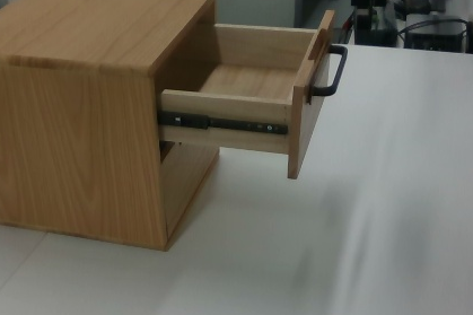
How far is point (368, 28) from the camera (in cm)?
105.0
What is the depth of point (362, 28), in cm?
105.4
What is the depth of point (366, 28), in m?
1.051
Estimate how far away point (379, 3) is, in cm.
111.3
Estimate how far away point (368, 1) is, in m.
1.002
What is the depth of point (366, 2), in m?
1.002
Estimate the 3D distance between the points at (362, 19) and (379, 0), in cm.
10.0
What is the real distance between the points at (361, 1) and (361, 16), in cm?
3.3
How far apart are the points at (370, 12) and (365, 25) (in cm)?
1.9
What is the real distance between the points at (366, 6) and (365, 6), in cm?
0.2
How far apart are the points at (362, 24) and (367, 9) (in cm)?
2.5
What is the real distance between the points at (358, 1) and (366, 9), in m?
0.024
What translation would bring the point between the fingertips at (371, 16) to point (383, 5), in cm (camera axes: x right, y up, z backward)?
2.6, 2.6, -2.5
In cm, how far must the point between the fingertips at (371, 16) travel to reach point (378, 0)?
4.4
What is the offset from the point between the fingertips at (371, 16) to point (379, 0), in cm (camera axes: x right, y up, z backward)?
1.9, 3.2, -2.3
